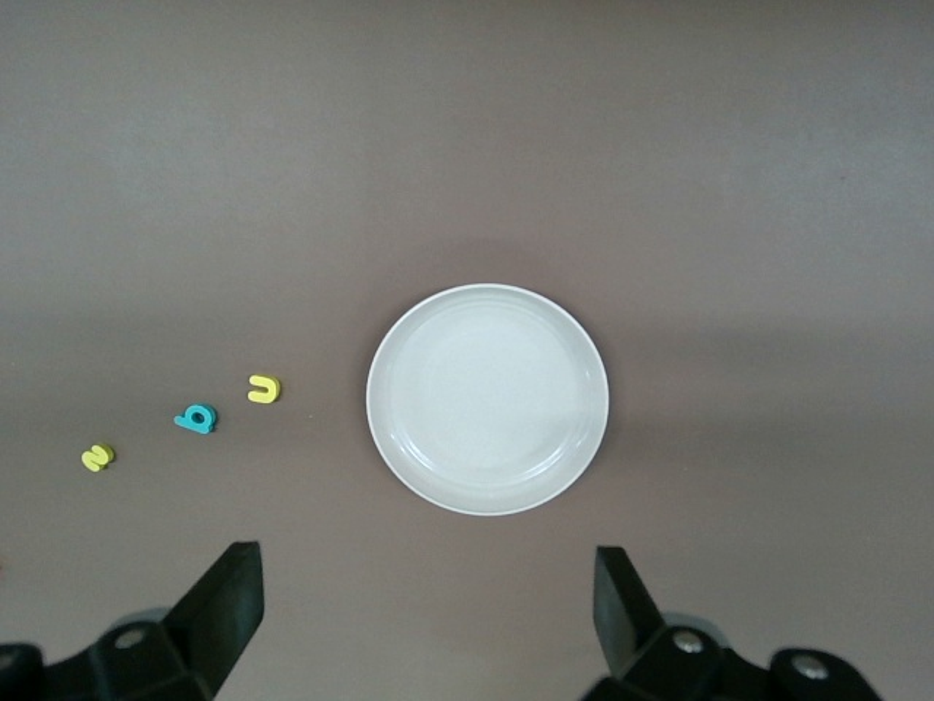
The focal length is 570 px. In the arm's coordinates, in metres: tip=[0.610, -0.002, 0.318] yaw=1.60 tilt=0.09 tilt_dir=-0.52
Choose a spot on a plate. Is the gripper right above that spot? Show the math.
Plate: at (488, 390)
Where the gripper would land: (470, 353)
Gap right in the picture ≈ 0.014 m
Gap up in the picture ≈ -0.032 m
Picture right, in the arm's axes = (cos(yaw), sin(yaw)) = (cos(1.60), sin(1.60)) = (-0.029, 1.000)
Picture up, in the arm's axes = (-sin(yaw), cos(yaw)) = (-1.000, -0.029)
Move = gap right × picture right + gap up × picture up = 0.014 × (-0.029, 1.000) + (-0.032) × (-1.000, -0.029) = (0.032, 0.015) m
New position = tip + move = (0.610, -0.002) + (0.032, 0.015) = (0.642, 0.013) m
Distance to move = √(0.032² + 0.015²) = 0.035 m
Lined up (within 0.02 m)? 0.035 ≥ 0.02, so no
